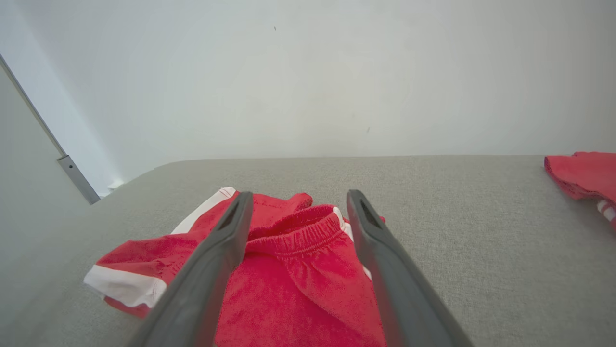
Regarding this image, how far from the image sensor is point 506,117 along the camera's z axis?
451 mm

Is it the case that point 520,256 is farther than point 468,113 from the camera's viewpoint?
No

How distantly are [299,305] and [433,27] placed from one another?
519 mm

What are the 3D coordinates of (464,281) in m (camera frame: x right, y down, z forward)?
(0.130, 0.074, 0.191)

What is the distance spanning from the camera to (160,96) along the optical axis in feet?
2.43

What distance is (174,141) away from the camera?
0.82 meters

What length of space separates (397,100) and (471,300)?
0.44 meters

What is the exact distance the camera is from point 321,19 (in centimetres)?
48.1

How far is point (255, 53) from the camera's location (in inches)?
22.27

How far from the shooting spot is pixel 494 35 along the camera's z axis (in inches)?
15.67

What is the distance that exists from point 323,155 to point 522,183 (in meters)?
0.43

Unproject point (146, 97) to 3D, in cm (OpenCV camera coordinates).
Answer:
(-53.2, -30.8, 76.6)

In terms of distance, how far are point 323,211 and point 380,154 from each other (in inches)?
16.47

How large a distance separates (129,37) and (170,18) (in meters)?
0.19

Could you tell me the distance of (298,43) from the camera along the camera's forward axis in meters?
0.52

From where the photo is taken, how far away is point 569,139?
42.8 centimetres

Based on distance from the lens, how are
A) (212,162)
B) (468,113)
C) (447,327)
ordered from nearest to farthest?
(447,327) → (468,113) → (212,162)

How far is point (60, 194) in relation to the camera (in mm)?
984

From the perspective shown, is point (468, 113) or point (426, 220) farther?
point (468, 113)

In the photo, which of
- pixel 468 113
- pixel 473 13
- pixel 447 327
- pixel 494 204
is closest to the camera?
pixel 447 327

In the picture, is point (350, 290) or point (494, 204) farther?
point (494, 204)

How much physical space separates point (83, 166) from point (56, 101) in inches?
11.34

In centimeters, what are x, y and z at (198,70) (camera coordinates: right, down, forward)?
(-30.1, -33.3, 64.4)
